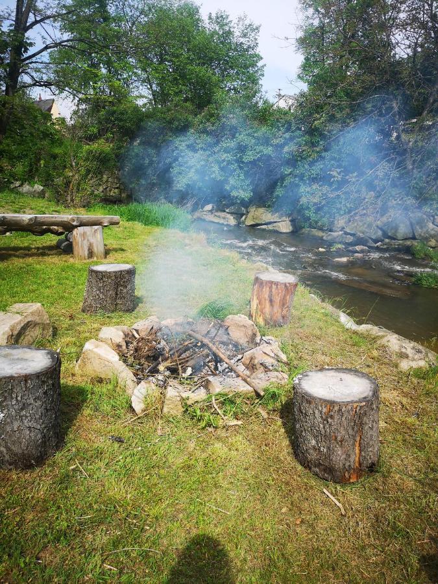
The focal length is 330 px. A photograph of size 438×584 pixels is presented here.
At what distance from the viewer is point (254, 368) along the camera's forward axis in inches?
130

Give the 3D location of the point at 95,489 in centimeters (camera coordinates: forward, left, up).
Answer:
(211, 78, -126)

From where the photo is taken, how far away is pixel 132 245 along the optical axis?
8914 mm

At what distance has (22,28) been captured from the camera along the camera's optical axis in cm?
1090

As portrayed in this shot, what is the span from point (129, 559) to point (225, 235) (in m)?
13.3

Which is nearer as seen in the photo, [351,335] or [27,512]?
[27,512]

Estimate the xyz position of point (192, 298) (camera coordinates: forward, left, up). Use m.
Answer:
(5.34, 0.43, -0.11)

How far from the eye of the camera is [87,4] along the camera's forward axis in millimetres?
19828

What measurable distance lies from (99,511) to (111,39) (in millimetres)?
16522

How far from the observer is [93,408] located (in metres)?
2.80

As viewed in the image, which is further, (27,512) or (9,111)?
(9,111)

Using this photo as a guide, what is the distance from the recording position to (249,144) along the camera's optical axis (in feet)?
57.5

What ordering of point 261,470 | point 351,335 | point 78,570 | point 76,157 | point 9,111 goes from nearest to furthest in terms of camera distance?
point 78,570 → point 261,470 → point 351,335 → point 9,111 → point 76,157

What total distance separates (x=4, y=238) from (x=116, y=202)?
1409 cm

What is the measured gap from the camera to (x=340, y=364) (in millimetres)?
3672

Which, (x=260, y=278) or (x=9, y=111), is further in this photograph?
(x=9, y=111)

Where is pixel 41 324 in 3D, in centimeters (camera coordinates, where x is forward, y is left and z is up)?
(360, 192, -35)

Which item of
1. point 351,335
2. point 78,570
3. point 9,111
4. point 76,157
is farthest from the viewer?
point 76,157

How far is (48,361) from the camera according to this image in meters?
2.27

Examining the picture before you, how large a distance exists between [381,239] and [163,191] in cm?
1417

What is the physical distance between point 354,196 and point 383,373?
11269mm

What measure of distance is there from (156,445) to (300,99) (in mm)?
14591

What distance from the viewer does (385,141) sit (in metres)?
13.4
